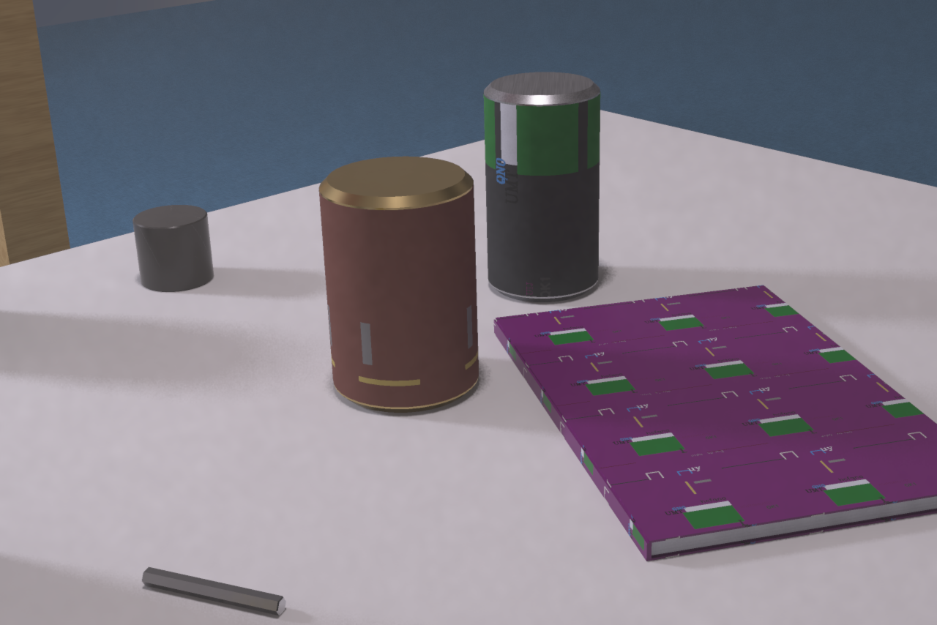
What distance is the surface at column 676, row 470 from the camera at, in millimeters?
569 millimetres.

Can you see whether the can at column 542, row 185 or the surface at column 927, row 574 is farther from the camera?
The can at column 542, row 185.

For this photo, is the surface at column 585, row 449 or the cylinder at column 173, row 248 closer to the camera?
The surface at column 585, row 449.

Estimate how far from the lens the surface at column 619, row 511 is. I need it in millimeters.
549 millimetres.

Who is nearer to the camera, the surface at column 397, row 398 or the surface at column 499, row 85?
The surface at column 397, row 398.

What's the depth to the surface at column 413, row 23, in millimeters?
4922 millimetres.

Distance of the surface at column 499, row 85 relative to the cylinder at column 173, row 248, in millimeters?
217 millimetres.

